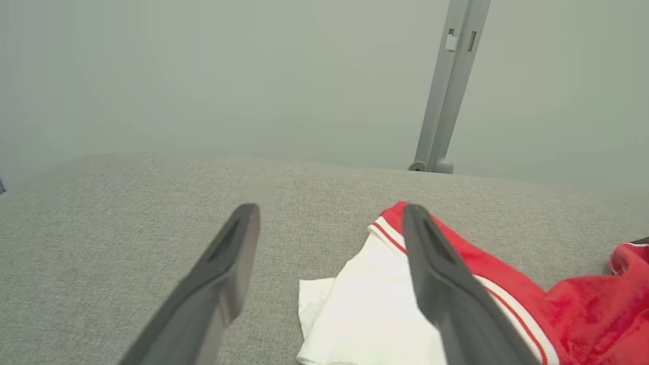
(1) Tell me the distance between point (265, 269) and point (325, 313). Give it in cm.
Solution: 7.0 cm.
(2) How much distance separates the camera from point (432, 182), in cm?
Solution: 42.8 cm.
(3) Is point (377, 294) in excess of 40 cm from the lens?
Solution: No.
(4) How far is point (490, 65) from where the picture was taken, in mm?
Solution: 680 mm.
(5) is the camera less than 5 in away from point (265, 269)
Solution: No.
